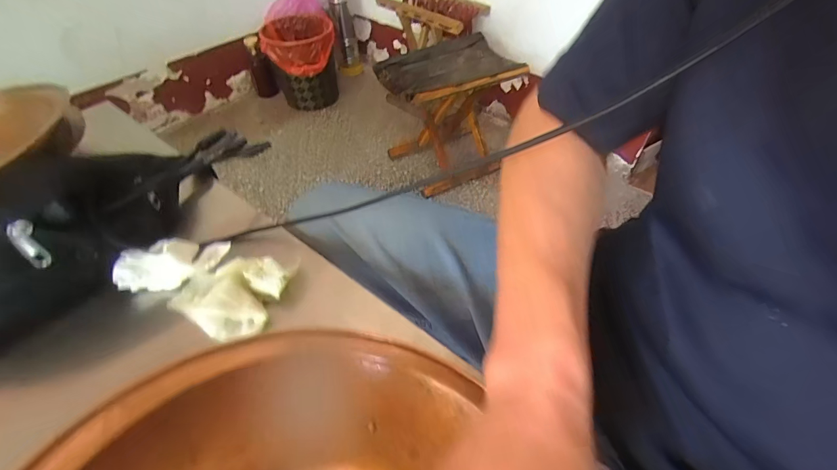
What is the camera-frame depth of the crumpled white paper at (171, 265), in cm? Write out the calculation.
Edges: (113, 267), (218, 264)
Actual size across the view ≈ 9.8 cm
Size in pixels = √((218 - 113)² + (267 - 264)²) = 105 px
Focal length ≈ 390 px
Depth = focal length · actual size / size in pixels = 390 · 9.8 / 105 = 36.4 cm
